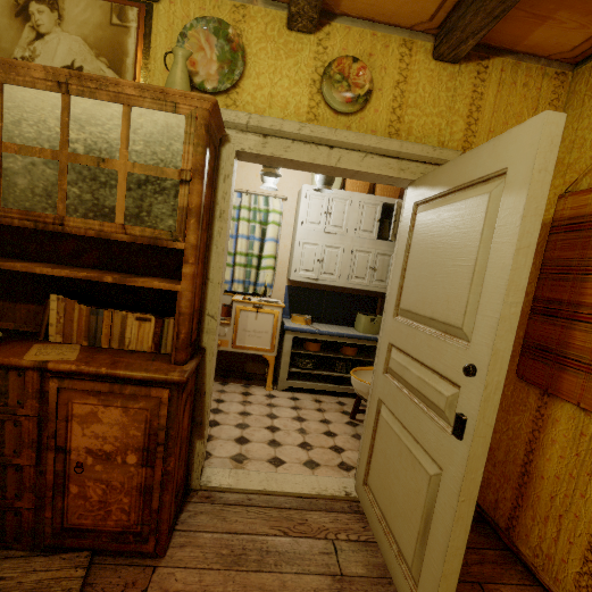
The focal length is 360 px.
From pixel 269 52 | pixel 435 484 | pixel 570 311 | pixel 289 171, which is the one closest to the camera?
pixel 435 484

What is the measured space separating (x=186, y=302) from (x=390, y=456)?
139 cm

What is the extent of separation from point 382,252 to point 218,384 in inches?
100

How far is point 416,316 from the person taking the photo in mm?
1962

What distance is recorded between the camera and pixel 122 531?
5.53 feet

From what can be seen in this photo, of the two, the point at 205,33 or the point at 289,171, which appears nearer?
the point at 205,33

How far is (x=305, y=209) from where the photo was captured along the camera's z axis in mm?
4349

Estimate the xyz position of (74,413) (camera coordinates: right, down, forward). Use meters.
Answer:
(-1.02, 0.54, 1.61)

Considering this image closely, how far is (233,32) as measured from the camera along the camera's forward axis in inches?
81.3

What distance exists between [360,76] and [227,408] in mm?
3008

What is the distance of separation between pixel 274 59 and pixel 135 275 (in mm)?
1431

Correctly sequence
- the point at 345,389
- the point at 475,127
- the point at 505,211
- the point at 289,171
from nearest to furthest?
the point at 505,211 < the point at 475,127 < the point at 345,389 < the point at 289,171

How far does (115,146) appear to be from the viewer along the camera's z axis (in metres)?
1.67

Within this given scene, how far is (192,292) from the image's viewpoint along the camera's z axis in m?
1.78

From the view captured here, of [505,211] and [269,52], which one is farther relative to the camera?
[269,52]

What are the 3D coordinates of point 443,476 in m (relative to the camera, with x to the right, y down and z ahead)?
(0.61, 0.75, 1.47)

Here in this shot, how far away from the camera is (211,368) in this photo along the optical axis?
7.31 ft

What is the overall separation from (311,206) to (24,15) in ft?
9.47

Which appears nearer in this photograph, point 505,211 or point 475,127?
point 505,211

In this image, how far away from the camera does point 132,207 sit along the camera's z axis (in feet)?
5.57

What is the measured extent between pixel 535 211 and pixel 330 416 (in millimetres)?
3021

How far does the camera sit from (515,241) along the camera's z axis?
4.20ft

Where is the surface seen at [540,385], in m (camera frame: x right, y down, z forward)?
(1.41, 0.53, 2.10)
